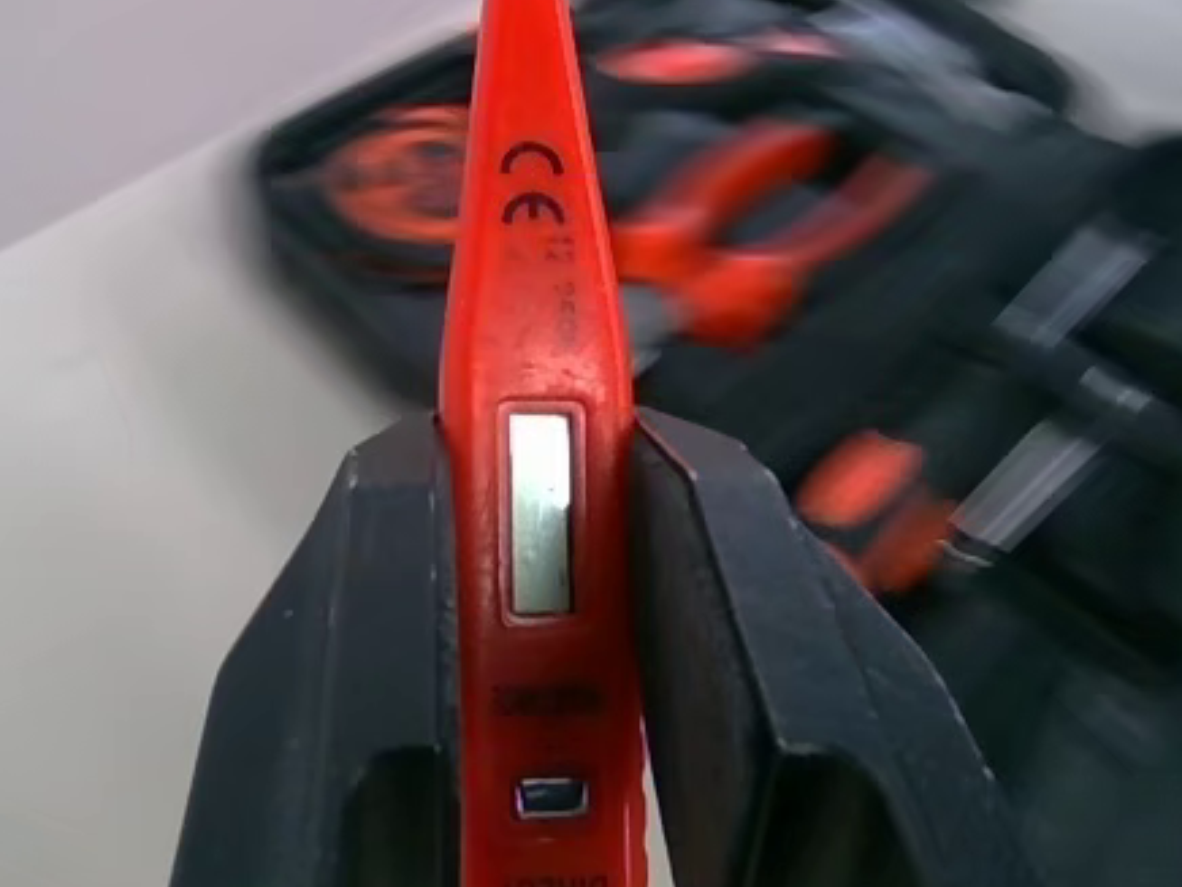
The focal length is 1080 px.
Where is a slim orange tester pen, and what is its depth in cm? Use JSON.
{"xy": [530, 416], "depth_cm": 9.0}
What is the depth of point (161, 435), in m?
0.242
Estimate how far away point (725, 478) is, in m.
0.081
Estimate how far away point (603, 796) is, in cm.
8.7
